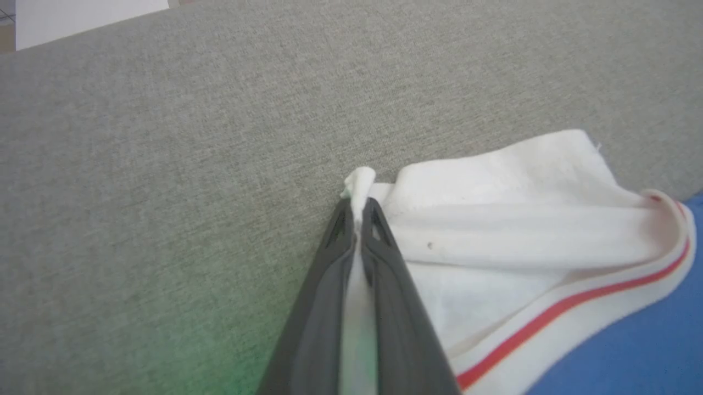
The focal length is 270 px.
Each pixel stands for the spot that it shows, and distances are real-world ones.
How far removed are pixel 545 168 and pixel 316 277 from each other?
101 mm

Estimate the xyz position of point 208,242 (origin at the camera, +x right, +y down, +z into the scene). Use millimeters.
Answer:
(-45, 17, 87)

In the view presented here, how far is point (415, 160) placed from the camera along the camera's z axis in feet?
0.341

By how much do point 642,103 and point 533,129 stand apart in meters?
0.076

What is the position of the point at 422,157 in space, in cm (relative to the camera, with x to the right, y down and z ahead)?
(2.8, -1.2, 10.5)

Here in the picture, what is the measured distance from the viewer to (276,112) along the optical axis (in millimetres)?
105

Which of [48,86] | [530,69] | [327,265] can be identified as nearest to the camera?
[327,265]

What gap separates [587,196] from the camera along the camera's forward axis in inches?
4.19

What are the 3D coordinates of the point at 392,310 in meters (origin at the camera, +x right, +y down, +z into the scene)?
(0.010, 0.029, 0.064)

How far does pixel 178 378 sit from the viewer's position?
7.4cm

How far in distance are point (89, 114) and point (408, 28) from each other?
139 millimetres

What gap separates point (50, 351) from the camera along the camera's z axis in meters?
0.072

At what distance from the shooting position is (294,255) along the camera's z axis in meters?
0.088

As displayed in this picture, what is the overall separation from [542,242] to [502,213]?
1.8 centimetres

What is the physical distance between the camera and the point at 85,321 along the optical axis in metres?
0.076

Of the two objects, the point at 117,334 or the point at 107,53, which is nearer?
the point at 117,334

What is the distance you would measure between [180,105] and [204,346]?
8.5cm

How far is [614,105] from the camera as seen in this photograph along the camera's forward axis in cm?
12.8

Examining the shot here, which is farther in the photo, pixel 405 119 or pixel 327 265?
pixel 405 119

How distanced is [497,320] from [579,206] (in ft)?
0.188

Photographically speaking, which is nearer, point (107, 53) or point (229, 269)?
point (229, 269)

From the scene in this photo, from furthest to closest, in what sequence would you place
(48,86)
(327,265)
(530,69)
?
(530,69) → (48,86) → (327,265)

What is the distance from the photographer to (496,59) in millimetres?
128
